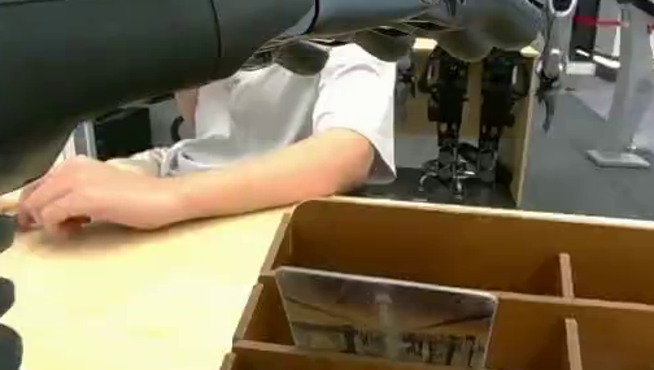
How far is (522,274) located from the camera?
6.86 inches

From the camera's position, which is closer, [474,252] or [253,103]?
[474,252]

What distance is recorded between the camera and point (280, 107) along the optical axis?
2.577ft

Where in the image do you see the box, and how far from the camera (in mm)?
(461, 246), 177 mm

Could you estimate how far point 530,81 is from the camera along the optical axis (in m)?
2.022

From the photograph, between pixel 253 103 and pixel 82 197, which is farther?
pixel 253 103

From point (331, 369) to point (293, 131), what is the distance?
0.652m

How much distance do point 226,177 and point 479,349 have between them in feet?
1.472

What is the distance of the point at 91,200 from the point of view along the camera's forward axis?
19.70 inches

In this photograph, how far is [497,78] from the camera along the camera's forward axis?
6.435 ft

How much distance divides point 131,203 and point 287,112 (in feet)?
1.046

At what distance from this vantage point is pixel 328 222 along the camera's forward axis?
0.610 ft

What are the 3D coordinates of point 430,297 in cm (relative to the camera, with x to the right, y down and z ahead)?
(2.3, 2.5, 12.1)

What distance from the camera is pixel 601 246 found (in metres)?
0.164

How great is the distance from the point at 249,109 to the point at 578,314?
704 mm

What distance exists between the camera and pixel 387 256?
18.5 centimetres

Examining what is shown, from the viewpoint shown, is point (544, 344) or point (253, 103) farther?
point (253, 103)

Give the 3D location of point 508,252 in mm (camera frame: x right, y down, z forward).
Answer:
(58, 22, 173)
